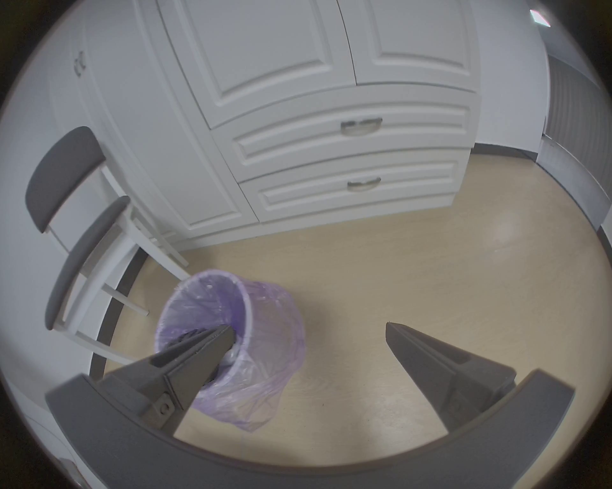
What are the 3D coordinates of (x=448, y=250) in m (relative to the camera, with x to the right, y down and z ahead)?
(0.474, 0.017, 0.447)

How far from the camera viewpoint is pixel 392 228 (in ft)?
1.855

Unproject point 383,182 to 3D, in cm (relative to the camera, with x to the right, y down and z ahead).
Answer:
(25.6, -20.7, 49.7)

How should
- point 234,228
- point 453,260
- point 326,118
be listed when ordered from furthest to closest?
point 234,228 → point 453,260 → point 326,118

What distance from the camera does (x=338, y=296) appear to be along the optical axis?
0.457 m

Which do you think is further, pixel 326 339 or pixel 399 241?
pixel 399 241

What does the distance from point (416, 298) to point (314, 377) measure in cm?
33.3

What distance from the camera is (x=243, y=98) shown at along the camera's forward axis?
1.021 feet

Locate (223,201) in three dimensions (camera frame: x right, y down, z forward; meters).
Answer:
(-0.302, -0.159, 0.554)

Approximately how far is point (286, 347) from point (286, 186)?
1.489 feet

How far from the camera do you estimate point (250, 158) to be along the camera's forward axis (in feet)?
1.432

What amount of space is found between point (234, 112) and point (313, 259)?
500 millimetres

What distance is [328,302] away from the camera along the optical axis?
453 mm

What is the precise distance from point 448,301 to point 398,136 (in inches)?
18.72

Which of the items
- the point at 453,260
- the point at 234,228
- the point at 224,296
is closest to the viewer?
the point at 224,296

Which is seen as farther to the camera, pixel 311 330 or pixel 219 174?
pixel 219 174

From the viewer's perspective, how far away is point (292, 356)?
0.804 feet

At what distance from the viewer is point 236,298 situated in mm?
299

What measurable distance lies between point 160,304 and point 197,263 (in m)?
0.272

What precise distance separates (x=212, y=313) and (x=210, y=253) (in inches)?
18.82

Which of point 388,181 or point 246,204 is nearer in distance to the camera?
point 388,181

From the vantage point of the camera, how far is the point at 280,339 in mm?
240

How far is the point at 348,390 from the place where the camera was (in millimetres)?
294
